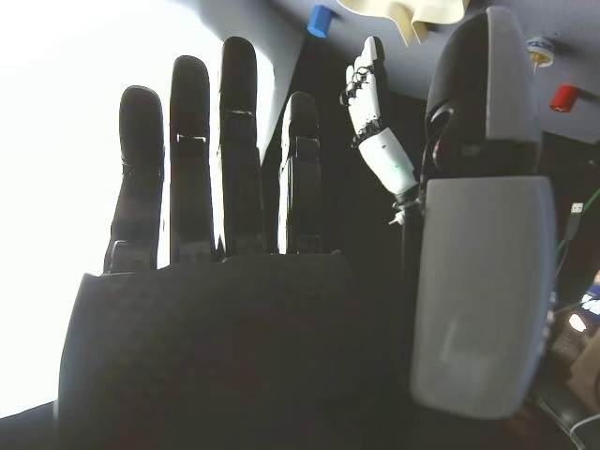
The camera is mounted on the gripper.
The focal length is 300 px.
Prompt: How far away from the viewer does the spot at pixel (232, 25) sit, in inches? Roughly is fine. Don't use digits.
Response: twenty-two inches

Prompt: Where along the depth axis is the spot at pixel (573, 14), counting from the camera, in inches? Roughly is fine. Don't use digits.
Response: twelve inches

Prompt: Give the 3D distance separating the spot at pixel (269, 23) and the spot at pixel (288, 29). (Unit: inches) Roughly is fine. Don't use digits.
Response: two inches

